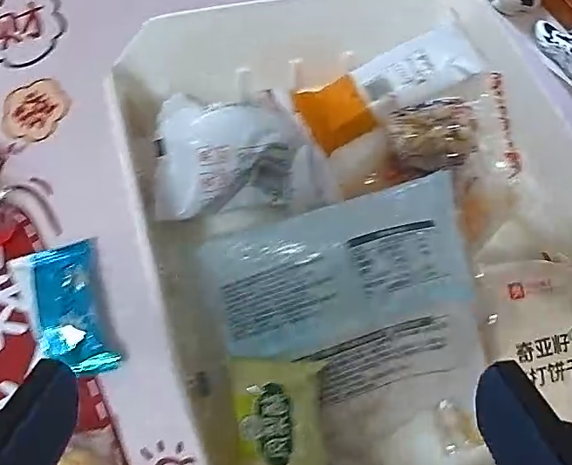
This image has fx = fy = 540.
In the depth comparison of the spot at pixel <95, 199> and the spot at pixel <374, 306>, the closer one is the spot at pixel <374, 306>.
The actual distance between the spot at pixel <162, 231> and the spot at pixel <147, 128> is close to 2.7 inches.
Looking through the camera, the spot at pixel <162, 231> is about 10.8 inches away.
